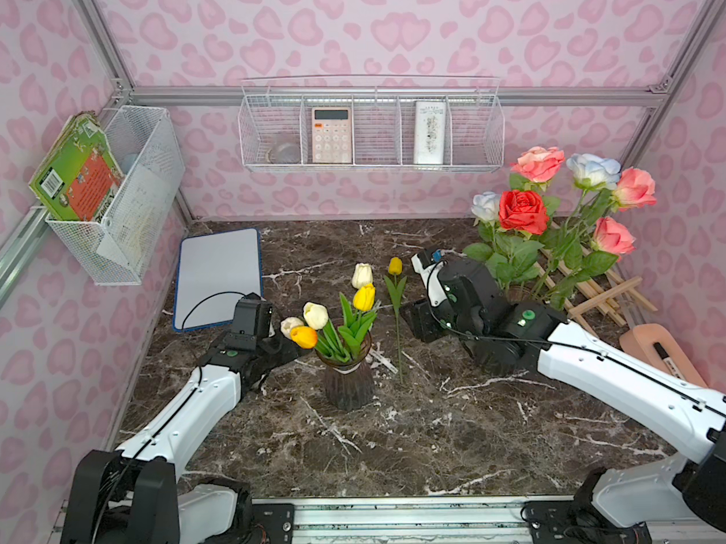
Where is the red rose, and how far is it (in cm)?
(524, 211), 67.3 cm
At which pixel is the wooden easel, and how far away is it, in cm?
(599, 294), 102.2 cm
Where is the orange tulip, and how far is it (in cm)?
(303, 336), 64.9 cm
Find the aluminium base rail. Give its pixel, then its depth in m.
(359, 536), 0.741 m
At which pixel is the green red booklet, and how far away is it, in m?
(78, 176), 0.732 m
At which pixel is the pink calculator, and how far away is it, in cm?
(331, 126), 95.3 cm
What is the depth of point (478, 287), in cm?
56.9
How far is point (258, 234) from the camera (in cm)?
120.3
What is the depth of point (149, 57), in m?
0.92
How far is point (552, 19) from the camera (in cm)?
87.5
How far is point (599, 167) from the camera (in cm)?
69.6
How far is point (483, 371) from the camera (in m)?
0.92
